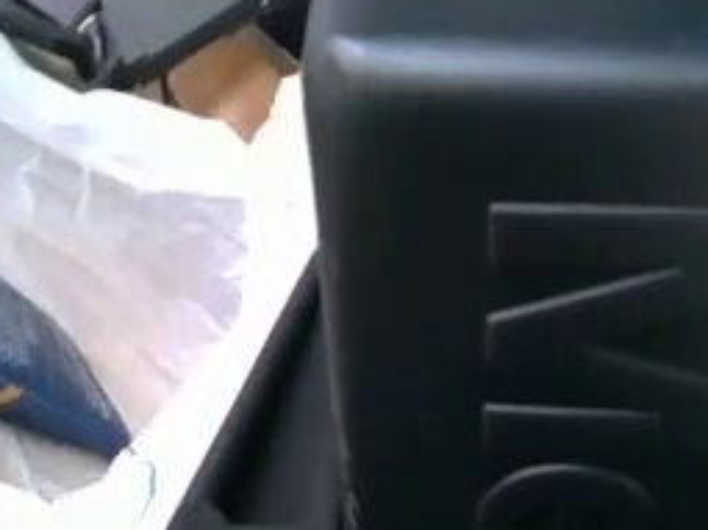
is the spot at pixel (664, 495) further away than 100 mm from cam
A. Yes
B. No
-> B.
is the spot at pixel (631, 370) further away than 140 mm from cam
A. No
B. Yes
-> A.
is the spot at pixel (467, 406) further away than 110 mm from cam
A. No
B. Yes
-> A.
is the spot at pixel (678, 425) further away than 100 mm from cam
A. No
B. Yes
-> A.
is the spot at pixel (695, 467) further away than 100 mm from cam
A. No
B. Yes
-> A.
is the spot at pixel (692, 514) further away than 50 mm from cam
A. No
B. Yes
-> B.
